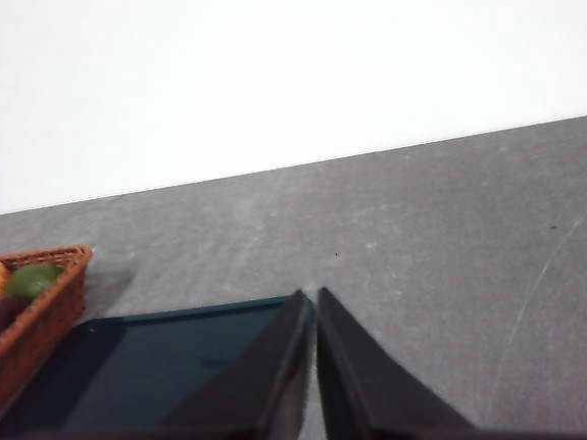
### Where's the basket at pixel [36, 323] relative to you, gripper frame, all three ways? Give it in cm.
left by 26.3 centimeters; down by 20.5 centimeters; forward by 26.6 centimeters

